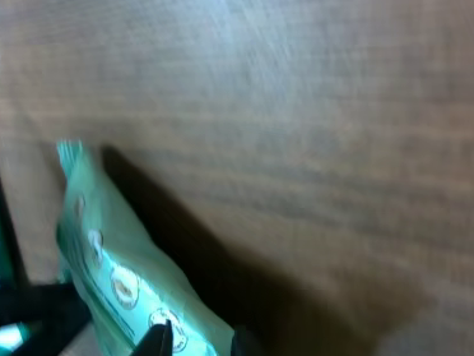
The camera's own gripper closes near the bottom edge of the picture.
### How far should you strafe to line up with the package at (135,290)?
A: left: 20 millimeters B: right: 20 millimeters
A: left: 20 millimeters

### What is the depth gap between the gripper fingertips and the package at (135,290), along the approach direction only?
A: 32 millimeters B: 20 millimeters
A: 32 millimeters

